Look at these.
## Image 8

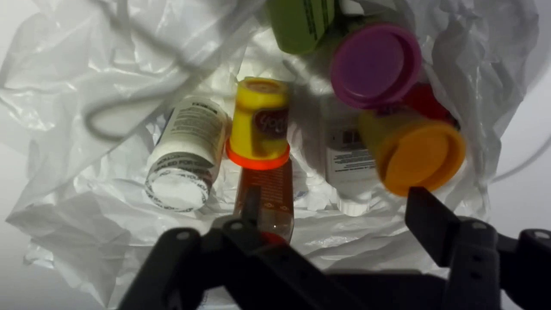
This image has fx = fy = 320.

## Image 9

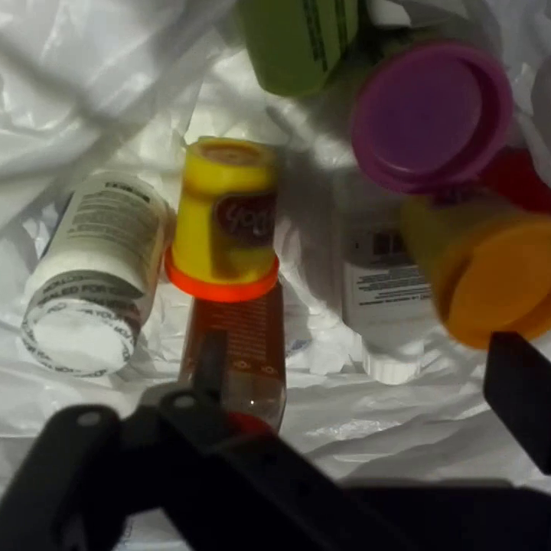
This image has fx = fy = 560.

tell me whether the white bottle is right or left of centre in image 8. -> left
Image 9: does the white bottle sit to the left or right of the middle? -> left
